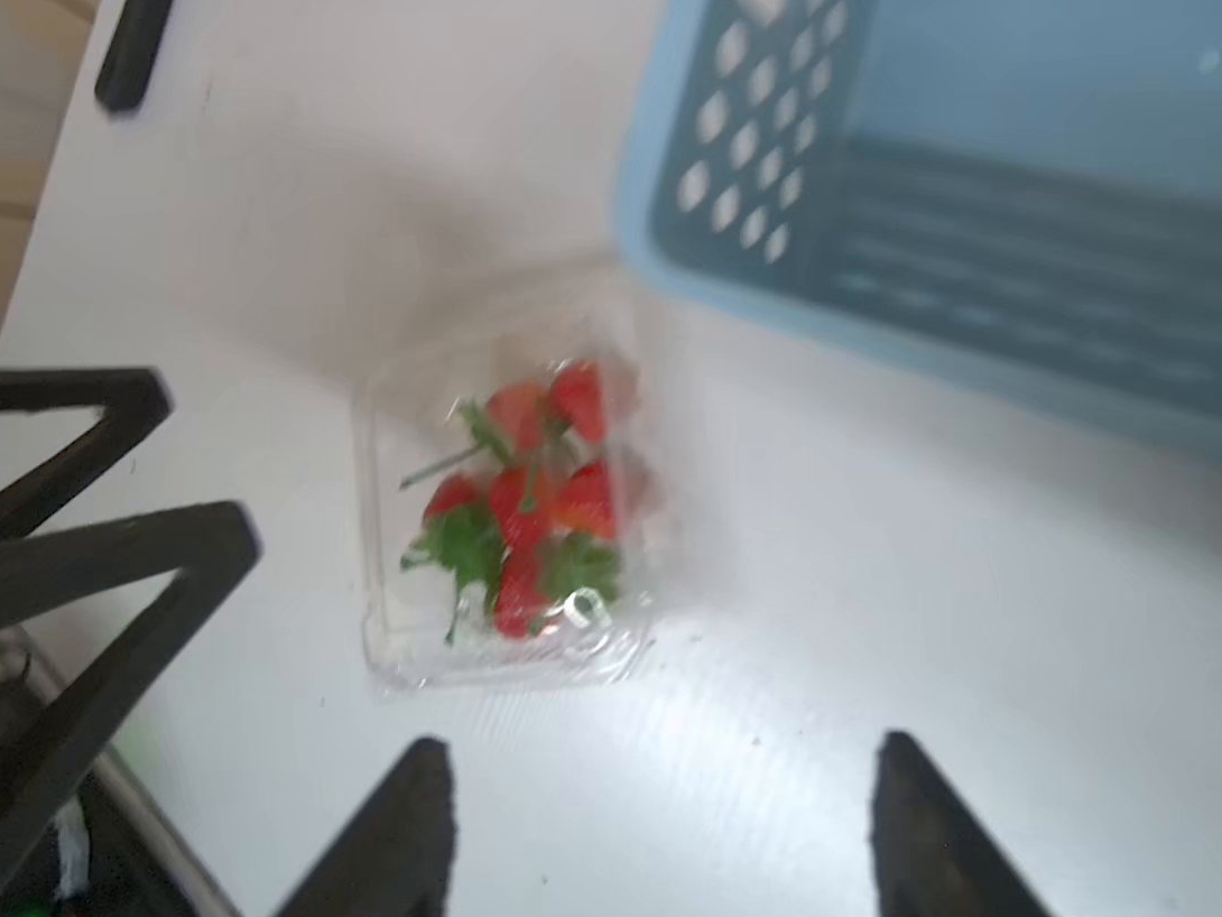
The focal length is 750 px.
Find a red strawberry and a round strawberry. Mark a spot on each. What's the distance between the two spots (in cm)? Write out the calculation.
Red strawberry: at (575, 391), depth ≈ 25.1 cm
Round strawberry: at (522, 602), depth ≈ 24.9 cm
Difference in the image plane ≈ 6.7 cm
Depth difference = 25.1 − 24.9 = 0.2 cm
Distance = √(difference in the image plane² + depth difference²) = √(6.7² + 0.2²) = 6.7 cm
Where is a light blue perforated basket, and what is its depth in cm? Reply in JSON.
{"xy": [1203, 126], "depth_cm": 17.8}
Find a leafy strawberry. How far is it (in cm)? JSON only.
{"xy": [582, 509], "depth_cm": 24.4}
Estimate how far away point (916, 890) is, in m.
0.08
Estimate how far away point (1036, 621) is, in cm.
18.2
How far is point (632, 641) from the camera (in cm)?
23.1
